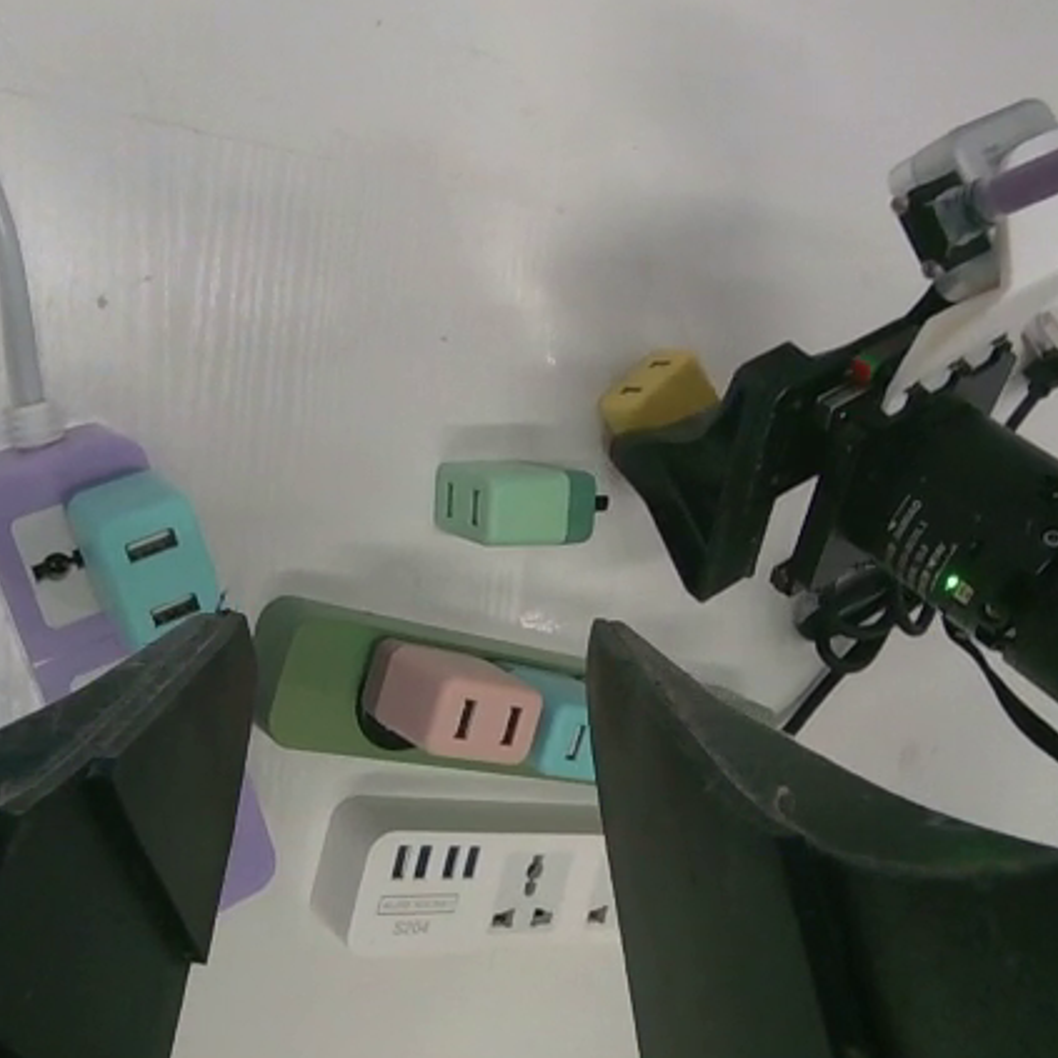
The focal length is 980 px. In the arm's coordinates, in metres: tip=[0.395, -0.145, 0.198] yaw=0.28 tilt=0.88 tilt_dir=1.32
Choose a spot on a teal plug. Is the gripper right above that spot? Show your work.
Teal plug: at (143, 554)
Where the gripper would land: (197, 523)
Gap right in the picture ≈ -0.013 m
Gap up in the picture ≈ -0.006 m
Picture right, in the arm's axes = (cos(yaw), sin(yaw)) = (cos(0.28), sin(0.28)) = (0.961, 0.276)
Picture up, in the arm's axes = (-sin(yaw), cos(yaw)) = (-0.276, 0.961)
Move = gap right × picture right + gap up × picture up = -0.013 × (0.961, 0.276) + (-0.006) × (-0.276, 0.961) = (-0.011, -0.009) m
New position = tip + move = (0.395, -0.145) + (-0.011, -0.009) = (0.384, -0.154) m
Length of the move = √((-0.011)² + (-0.009)²) = 0.014 m
Lined up (within 0.02 m)? 0.014 < 0.02, so yes
